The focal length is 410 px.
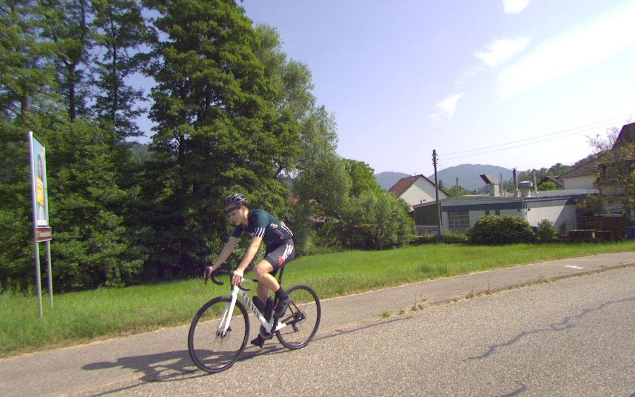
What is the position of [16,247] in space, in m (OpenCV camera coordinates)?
(-15.13, 2.34, 19.87)

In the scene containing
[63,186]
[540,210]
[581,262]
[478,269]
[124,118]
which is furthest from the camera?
[540,210]

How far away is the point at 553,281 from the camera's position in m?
9.02

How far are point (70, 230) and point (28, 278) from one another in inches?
153

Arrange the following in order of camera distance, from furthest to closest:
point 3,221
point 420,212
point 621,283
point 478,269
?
point 420,212, point 3,221, point 478,269, point 621,283

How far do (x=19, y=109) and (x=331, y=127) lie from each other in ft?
87.4

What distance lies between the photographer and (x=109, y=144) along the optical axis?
2319 centimetres

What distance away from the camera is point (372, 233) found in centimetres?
4314

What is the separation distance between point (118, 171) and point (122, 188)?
139 cm

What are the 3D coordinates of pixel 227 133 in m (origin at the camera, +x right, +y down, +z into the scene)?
(-5.00, -3.45, 22.49)

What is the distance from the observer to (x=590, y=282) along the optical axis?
28.9 ft

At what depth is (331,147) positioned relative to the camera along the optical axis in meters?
38.4

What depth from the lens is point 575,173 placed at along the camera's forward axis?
6992cm

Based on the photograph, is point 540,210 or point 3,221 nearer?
point 3,221

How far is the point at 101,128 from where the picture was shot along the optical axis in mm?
22309

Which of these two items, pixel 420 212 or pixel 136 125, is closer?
pixel 136 125

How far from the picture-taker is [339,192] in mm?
35714

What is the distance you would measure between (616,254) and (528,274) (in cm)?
609

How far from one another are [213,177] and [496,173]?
118ft

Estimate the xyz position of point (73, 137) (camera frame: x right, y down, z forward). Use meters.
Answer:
(-12.68, -3.03, 20.78)

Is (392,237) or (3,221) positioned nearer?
(3,221)

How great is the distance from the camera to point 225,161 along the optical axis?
24625 millimetres

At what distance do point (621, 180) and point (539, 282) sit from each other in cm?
3336
